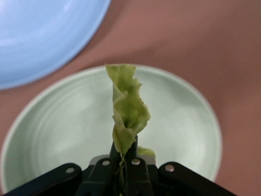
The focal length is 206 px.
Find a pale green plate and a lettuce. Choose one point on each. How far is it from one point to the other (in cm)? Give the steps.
Pale green plate: at (191, 116), depth ≈ 20.4 cm
Lettuce: at (126, 110), depth ≈ 14.1 cm
Offset in the image plane ≈ 6.3 cm
Depth offset = 20.4 - 14.1 = 6.3 cm
Distance = sqrt(offset in the image plane^2 + depth offset^2) = sqrt(6.3^2 + 6.3^2) = 8.9 cm
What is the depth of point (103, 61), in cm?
18.3
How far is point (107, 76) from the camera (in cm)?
17.6
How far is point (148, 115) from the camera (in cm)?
14.4
